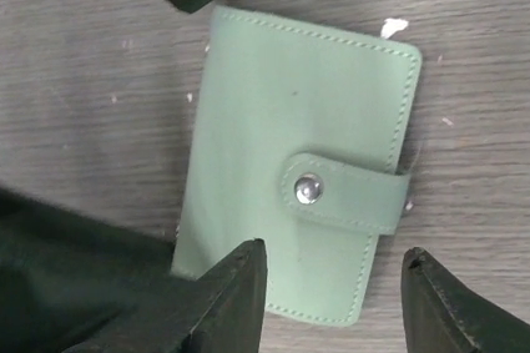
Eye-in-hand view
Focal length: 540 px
Laying a cloth over one half of the frame, left or right, which half leaves the pale fleck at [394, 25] covered?

right

When the pale fleck is dragged toward the photo's centre, which side of it trails, left or right?

right

